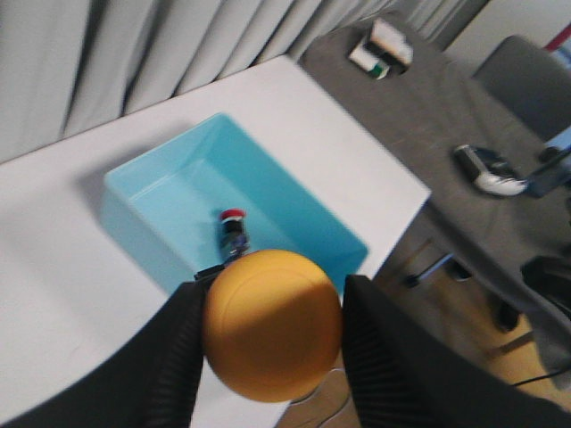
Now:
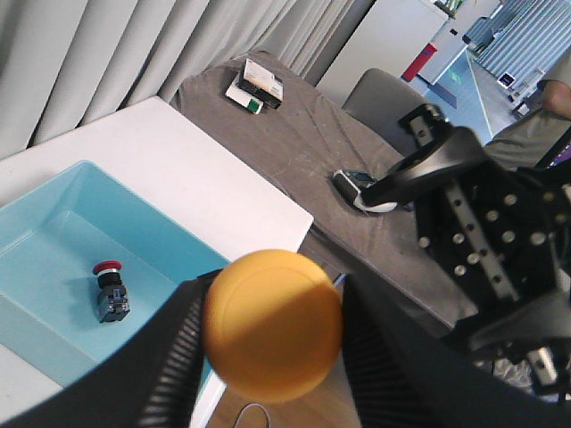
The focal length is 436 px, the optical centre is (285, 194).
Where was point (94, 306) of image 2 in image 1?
[218, 249]
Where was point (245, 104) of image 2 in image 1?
[370, 68]
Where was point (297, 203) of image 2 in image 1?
[414, 176]
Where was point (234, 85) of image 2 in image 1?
[360, 47]
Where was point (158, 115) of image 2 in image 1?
[285, 74]
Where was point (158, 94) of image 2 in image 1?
[287, 52]
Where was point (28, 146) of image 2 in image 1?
[171, 96]
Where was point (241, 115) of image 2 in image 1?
[364, 79]
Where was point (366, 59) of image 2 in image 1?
[506, 25]
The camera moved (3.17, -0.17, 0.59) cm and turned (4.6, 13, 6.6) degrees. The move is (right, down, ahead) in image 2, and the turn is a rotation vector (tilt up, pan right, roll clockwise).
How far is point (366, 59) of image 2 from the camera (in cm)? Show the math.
Same point in image 1: (506, 25)
Lens distortion: small
Corrected for the turn = (506, 25) rotated by (-4.6, -13, -6.6) degrees = (372, 59)
Shift in x = 372 − 366 = 6 px, too small to triangulate
Estimated depth ≈ 258.7 cm
